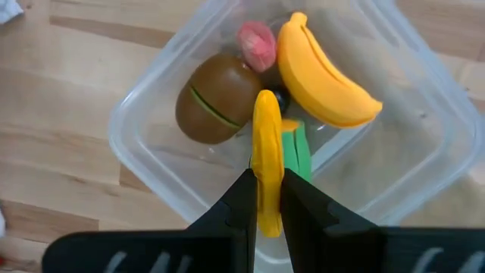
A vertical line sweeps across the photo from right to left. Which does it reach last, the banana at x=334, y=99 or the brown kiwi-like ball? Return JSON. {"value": "the brown kiwi-like ball"}
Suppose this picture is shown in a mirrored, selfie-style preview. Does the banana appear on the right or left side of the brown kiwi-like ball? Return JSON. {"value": "left"}
